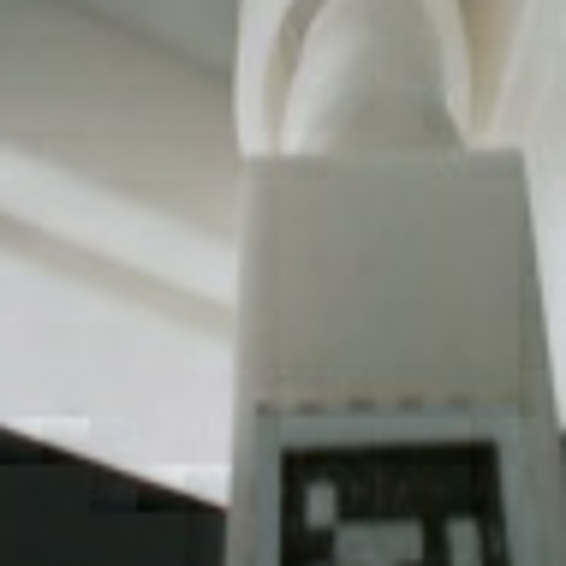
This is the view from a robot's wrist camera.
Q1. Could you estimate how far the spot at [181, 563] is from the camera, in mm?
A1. About 207 millimeters.

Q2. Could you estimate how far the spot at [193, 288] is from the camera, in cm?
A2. About 14.6 centimeters.

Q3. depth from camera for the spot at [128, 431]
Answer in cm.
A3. About 15.8 centimeters.

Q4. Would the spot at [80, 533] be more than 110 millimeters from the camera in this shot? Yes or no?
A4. Yes.

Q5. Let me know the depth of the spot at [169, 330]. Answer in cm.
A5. About 15.0 centimeters.

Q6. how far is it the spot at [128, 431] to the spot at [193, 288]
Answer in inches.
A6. About 0.8 inches.

